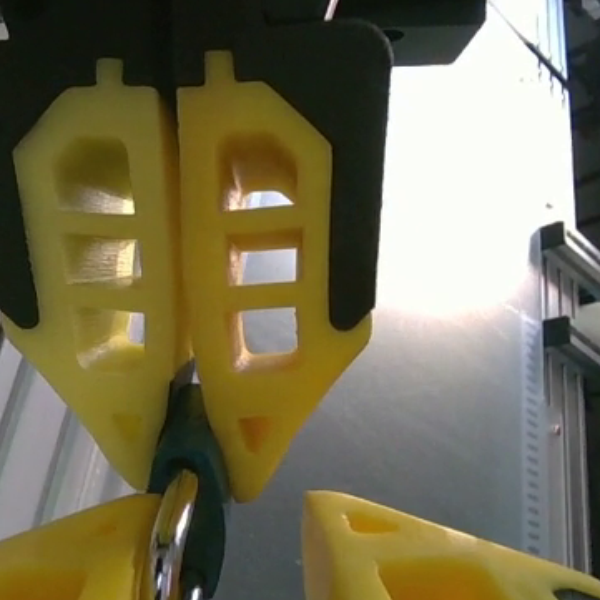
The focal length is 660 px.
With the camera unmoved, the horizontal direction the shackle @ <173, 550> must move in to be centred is right.
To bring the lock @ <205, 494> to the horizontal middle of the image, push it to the right.
